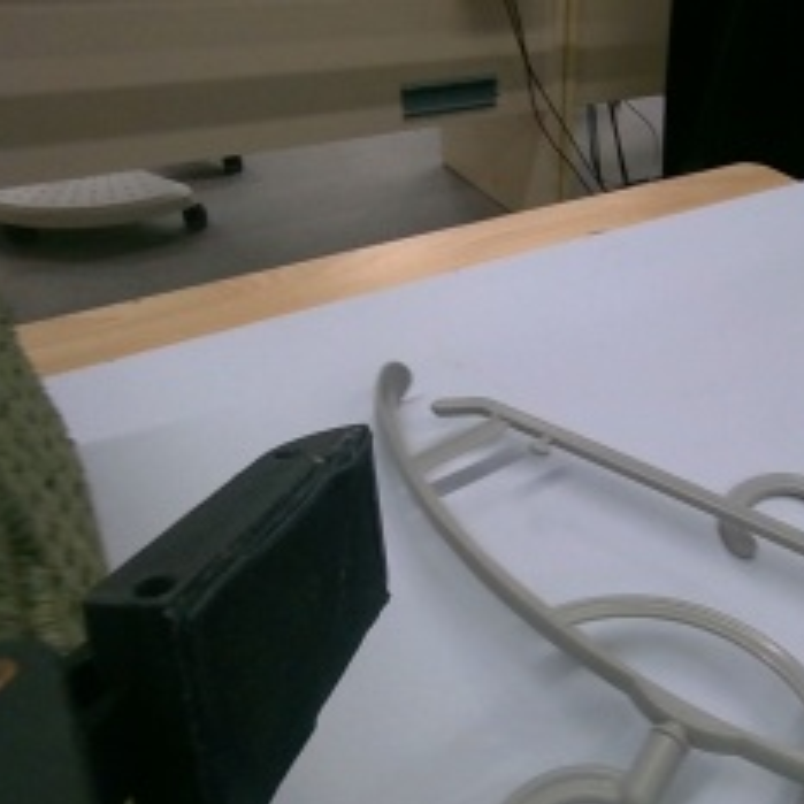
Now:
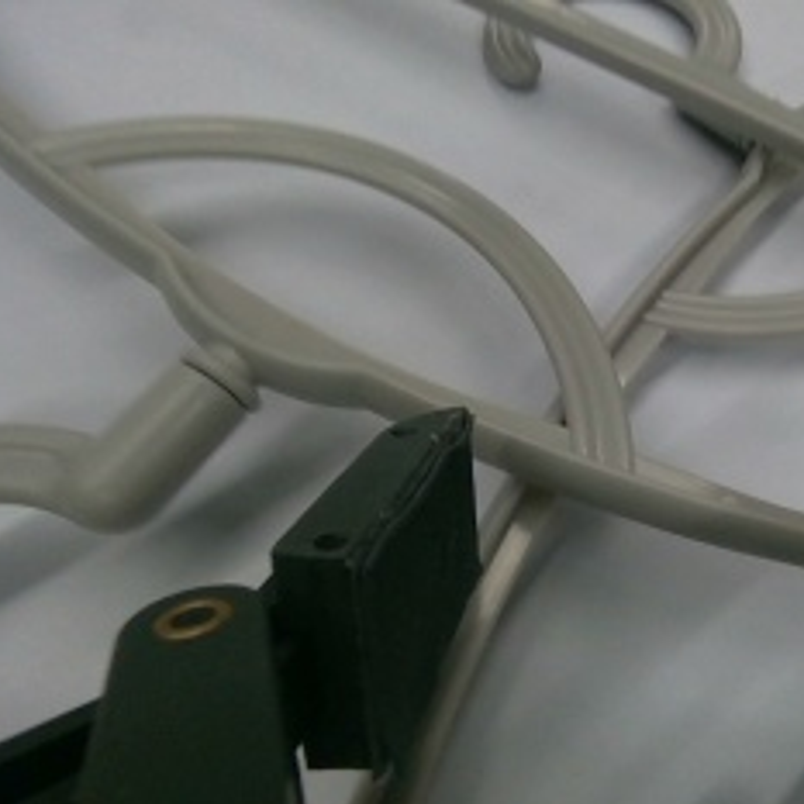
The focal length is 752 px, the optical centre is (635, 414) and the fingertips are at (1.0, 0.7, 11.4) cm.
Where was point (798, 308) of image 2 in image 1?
out of view
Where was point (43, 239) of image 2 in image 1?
[523, 656]
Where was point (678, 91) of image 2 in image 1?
out of view
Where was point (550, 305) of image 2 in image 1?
out of view
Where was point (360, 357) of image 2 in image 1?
[740, 729]
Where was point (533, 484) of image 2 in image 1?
out of view
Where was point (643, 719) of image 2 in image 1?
out of view
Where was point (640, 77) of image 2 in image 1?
out of view
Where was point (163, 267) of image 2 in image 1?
[636, 683]
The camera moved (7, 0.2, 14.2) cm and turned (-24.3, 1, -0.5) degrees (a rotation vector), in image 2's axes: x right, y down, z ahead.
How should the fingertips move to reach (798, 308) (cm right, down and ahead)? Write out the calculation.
In image 1: out of view, so can't triangulate
Estimated depth ≈ 15.0 cm
Right of the camera = (x - centre x) × depth / focal length = (798 - 635) × 15.0 / 752 = 3.3 cm
Down from the camera = (y - centre y) × depth / focal length = (308 - 414) × 15.0 / 752 = -2.1 cm
Offset = (right, down, depth) - fingertips = (3.3, -2.1, 15.0) - (1.0, 0.7, 11.4) = (2.3, -2.8, 3.6) cm
Between the fingers? no
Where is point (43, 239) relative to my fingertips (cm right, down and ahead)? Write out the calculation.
In image 1: (523, 656)
Lens distortion: small
With the camera's turn undone = (523, 656) rotated by (24.3, -1, 0.5) degrees = (514, 328)
Parallax in x = 514 - 43 = 471 px
Pixels from centre = 514 - 635 = -121 px
Depth = (focal length × move right - pixels from centre × move ahead) / parallax = (752 × 7 - (-121) × 14.2) / 471 = (5264 - (-1718.2)) / 471 = 6982.2 / 471 = 14.8 cm
Right of the camera ≈ -11.8 cm
Down from the camera ≈ -3.5 cm
Offset = (right, down, depth) - fingertips = (-11.8, -3.5, 14.8) - (1.0, 0.7, 11.4) = (-12.8, -4.2, 3.4) cm
Between the fingers? no
